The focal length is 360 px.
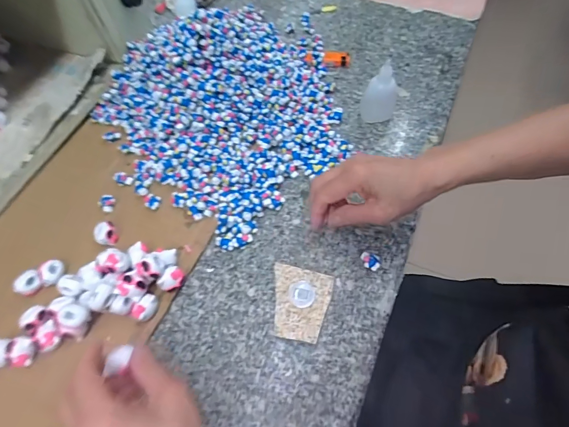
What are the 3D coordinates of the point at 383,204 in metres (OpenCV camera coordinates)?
(0.091, -0.008, 0.329)

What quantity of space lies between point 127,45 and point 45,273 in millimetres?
349

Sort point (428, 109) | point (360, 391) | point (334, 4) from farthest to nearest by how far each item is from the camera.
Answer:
point (334, 4), point (428, 109), point (360, 391)

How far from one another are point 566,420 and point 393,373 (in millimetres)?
234

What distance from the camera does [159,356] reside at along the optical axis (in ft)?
1.120

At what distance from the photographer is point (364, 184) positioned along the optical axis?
0.331 m

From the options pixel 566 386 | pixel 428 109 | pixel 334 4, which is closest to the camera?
pixel 566 386

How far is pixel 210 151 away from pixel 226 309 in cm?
19.6

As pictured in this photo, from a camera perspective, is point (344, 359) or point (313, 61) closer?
point (344, 359)

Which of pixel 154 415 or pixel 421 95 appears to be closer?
pixel 154 415

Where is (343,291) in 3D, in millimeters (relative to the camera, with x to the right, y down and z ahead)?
(60, 81, 367)

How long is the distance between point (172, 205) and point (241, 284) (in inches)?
5.07

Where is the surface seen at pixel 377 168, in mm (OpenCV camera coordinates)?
(87, -42, 330)

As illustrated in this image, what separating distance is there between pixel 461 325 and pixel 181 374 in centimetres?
32.2

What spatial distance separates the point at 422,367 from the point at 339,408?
148mm

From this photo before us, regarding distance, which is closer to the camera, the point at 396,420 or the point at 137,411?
the point at 137,411

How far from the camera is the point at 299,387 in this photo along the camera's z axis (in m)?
0.323

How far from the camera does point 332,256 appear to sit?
1.277 feet

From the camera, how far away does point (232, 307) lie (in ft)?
1.193

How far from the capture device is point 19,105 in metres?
0.502

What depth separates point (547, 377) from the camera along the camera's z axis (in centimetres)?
22.5

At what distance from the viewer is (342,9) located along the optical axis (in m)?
0.637

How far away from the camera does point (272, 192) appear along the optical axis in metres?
0.421
